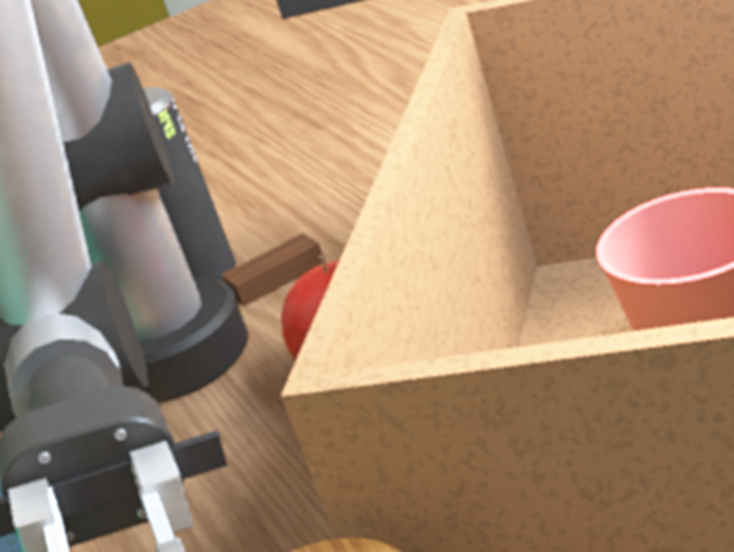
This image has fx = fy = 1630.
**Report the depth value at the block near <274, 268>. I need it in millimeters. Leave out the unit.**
1063

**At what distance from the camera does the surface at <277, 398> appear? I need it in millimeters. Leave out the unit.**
949

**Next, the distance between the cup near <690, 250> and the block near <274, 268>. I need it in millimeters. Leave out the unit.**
313

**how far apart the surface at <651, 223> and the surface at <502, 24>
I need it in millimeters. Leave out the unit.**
150

